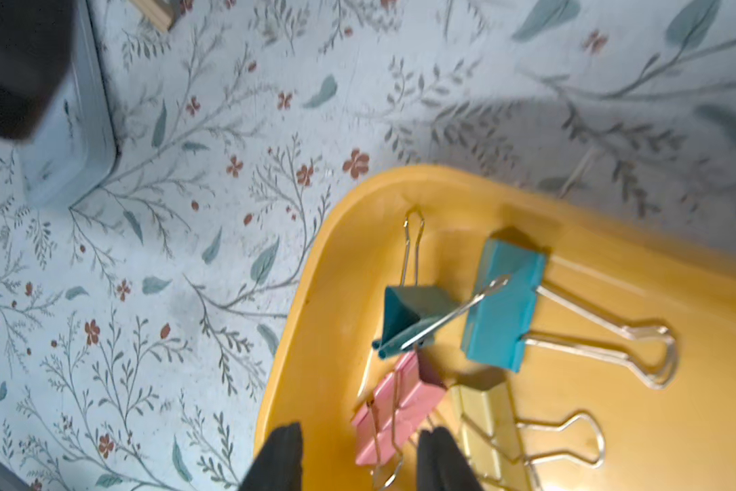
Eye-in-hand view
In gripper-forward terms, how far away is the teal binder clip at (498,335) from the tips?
9 cm.
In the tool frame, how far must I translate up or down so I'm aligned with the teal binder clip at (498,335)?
6 cm down.
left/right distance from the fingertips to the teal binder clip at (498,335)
6 cm to the right.
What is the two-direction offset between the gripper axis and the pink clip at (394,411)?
1 cm to the right and 9 cm down.
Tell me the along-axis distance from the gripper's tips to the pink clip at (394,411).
8 cm.
